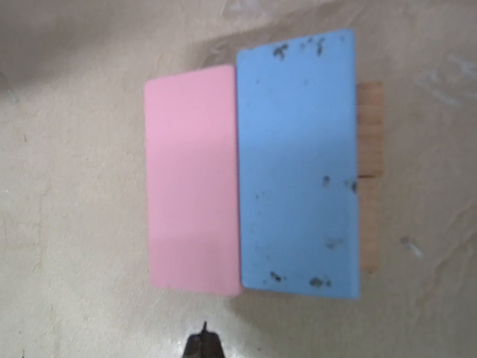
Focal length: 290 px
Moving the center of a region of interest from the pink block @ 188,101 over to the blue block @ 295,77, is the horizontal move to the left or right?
right

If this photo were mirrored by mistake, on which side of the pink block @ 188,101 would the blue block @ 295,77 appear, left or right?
left

